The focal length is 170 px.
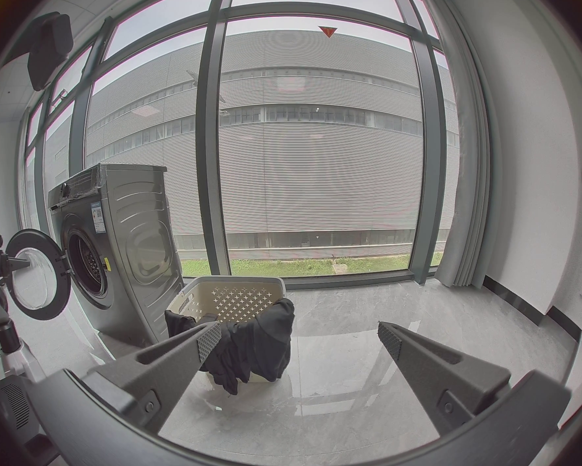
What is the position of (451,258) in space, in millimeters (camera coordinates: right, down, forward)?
(1133, 171, 914)

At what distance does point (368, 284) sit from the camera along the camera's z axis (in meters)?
1.146

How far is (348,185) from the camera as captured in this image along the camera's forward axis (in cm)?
103.2

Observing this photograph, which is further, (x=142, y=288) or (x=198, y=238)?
(x=198, y=238)

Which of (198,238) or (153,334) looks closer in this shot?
(153,334)

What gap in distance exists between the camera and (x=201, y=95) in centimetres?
73.8

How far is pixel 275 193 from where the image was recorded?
1039 mm

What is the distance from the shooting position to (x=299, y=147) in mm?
963

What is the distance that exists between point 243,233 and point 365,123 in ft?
3.516

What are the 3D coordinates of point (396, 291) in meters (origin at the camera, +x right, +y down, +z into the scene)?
(0.731, 0.407, 1.028)

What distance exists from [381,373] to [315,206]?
3.110 feet

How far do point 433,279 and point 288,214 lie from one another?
1.283 meters

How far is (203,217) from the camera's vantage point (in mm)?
929

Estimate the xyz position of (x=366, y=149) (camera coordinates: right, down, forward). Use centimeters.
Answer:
(47.8, -53.1, 96.6)

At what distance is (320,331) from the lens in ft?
2.547

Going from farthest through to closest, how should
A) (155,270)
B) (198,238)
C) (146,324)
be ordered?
(198,238), (155,270), (146,324)

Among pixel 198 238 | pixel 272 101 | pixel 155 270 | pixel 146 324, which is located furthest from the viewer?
pixel 198 238

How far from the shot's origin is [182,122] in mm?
882

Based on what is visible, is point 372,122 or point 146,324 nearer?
point 146,324

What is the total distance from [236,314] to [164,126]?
1.264 m

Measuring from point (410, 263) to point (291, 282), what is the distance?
0.963m

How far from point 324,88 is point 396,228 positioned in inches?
41.71

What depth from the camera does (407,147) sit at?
3.130 feet
